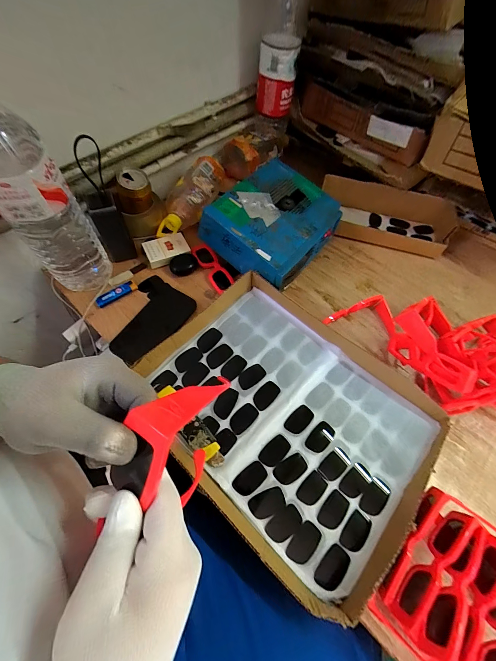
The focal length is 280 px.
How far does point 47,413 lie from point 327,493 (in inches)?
14.54

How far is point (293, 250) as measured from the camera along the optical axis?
0.506 metres

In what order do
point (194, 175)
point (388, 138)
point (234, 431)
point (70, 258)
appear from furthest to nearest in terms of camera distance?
point (388, 138)
point (194, 175)
point (70, 258)
point (234, 431)

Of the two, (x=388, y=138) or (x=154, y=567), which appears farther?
(x=388, y=138)

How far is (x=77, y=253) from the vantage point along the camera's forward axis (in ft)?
1.605

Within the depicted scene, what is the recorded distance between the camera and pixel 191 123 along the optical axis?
2.052 ft

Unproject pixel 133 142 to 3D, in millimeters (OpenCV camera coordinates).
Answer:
(-227, -373, 547)

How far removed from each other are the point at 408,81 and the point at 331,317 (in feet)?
1.640

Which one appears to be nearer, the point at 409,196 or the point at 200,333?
the point at 200,333

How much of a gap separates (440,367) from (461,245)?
39.7cm

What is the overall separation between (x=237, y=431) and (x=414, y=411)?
0.286 meters

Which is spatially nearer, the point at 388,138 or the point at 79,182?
the point at 79,182

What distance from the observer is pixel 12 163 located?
34.0 cm

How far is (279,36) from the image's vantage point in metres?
0.591

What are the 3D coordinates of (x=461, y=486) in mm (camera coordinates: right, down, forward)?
(323, 237, 418)

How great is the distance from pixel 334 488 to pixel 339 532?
0.051m

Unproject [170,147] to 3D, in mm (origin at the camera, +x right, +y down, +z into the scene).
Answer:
(-173, -406, 613)

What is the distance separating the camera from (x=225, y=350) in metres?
0.491

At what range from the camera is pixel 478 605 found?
11.82 inches

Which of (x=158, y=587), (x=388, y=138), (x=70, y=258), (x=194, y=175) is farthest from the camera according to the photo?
(x=388, y=138)

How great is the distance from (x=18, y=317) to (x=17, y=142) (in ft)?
1.383

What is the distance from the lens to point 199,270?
0.590 metres

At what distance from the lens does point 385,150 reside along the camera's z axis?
66.4 centimetres
